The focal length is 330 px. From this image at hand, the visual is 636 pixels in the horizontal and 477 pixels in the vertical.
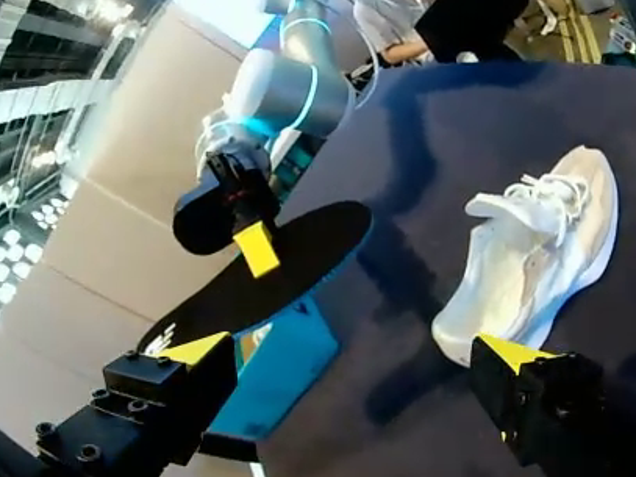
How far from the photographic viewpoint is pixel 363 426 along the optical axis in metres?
0.441

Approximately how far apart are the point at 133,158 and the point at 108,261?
0.837 m

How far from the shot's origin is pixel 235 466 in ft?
5.303

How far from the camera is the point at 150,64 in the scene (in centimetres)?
194.0

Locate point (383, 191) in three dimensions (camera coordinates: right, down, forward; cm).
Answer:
(13.8, -9.8, 68.2)

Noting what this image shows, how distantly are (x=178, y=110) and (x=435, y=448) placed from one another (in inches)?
98.21

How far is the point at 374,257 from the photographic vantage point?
2.001 feet

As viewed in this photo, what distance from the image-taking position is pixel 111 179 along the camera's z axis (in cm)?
237.6

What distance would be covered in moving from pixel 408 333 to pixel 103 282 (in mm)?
2472

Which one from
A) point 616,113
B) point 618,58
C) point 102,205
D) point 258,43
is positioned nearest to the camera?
point 616,113

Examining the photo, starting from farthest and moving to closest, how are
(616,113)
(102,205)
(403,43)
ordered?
(102,205) → (403,43) → (616,113)

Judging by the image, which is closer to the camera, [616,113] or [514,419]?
[514,419]

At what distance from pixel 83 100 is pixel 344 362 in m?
7.031

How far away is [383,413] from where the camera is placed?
1.393 ft

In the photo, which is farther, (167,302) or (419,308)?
(167,302)

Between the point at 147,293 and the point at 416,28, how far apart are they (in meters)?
2.516

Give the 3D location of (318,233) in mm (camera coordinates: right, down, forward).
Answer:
(0, -3, 247)

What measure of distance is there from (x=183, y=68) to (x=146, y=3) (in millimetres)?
4819

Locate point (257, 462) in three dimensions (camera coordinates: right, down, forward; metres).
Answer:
(-0.369, 1.240, 1.511)

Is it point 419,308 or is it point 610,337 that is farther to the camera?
point 419,308

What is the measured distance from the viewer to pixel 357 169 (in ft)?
2.713

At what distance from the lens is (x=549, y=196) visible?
0.259 m

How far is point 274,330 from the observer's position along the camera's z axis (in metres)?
0.508
